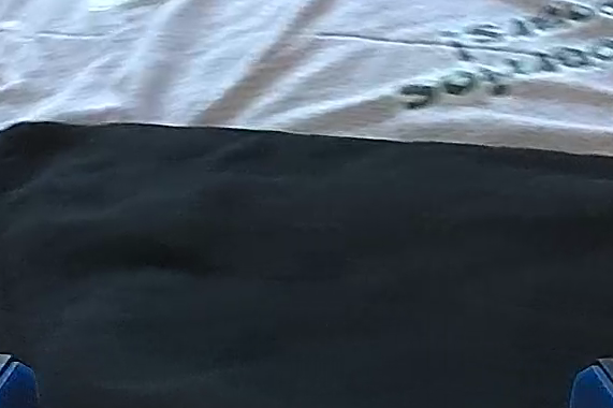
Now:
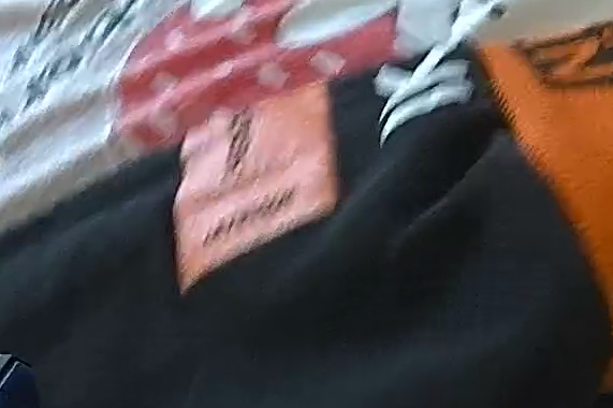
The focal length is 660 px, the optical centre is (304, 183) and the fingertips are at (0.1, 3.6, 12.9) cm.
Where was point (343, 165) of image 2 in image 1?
out of view
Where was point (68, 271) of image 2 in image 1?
[612, 205]
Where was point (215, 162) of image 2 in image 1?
out of view
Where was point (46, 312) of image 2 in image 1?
[594, 222]
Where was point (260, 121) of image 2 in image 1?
out of view
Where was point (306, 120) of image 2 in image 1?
out of view
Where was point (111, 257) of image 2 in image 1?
out of view
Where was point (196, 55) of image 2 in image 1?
out of view
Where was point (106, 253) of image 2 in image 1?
out of view
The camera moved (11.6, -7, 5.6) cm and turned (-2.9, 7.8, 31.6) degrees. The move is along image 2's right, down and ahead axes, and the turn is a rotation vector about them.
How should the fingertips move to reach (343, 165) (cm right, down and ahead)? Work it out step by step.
Same point in image 1: out of view, so can't triangulate
Depth ≈ 12.3 cm
Right of the camera = (x − centre x) × depth ÷ focal length = (343 − 304) × 12.3 ÷ 660 = 0.7 cm
Down from the camera = (y − centre y) × depth ÷ focal length = (165 − 183) × 12.3 ÷ 660 = -0.3 cm
Offset = (right, down, depth) − fingertips = (0.7, -0.3, 12.3) − (0.1, 3.6, 12.9) = (0.6, -3.9, -0.6) cm
Between the fingers? no
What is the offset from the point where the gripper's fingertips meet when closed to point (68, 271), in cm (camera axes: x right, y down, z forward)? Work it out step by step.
Same point in image 1: (612, 205)
Lens distortion: too large to triangulate
Depth ≈ 14.7 cm
Right of the camera ≈ -5.5 cm
Down from the camera ≈ 2.0 cm
Offset = (right, down, depth) − fingertips = (-5.5, 2.0, 14.7) − (0.1, 3.6, 12.9) = (-5.6, -1.6, 1.8) cm
Between the fingers? no
